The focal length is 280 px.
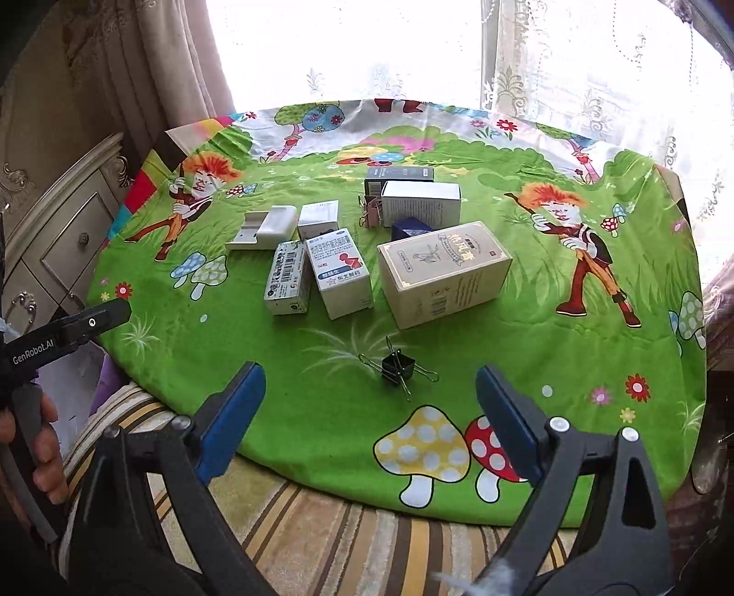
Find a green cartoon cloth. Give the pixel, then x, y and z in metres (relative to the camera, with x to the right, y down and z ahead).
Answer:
[321,413], at (-0.036, 0.092, 0.186)

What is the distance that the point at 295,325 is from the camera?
23.8cm

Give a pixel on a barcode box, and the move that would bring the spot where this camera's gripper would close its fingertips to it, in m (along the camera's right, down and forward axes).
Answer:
(287, 278), offset (-0.075, -0.043, 0.112)

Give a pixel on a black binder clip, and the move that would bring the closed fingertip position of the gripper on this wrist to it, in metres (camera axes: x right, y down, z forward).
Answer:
(398,365), offset (0.017, 0.017, 0.054)

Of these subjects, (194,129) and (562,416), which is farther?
(194,129)

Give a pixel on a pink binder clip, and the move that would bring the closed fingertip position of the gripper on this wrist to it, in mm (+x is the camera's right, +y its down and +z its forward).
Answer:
(372, 211), offset (-1, -116, 170)

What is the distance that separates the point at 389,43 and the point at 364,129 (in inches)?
8.73

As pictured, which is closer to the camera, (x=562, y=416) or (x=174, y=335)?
(x=562, y=416)

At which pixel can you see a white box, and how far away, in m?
(421, 204), 0.281 m

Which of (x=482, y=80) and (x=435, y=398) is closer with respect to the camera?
(x=435, y=398)

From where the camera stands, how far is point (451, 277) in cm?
19.4

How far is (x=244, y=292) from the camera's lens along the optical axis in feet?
0.879

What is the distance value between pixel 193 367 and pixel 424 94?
2.127 ft

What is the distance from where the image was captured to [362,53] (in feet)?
1.532

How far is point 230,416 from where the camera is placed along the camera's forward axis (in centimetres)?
7.7

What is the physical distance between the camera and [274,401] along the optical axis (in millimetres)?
193

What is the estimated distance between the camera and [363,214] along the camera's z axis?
1.088ft

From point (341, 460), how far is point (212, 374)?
134mm

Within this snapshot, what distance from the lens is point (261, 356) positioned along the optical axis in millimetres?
220

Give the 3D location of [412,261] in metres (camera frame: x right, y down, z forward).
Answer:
(0.030, -0.017, 0.204)

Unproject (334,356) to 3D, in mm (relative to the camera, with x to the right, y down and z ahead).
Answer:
(-29, 56, 216)

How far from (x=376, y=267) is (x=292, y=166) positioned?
310 millimetres

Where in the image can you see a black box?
(398,177)
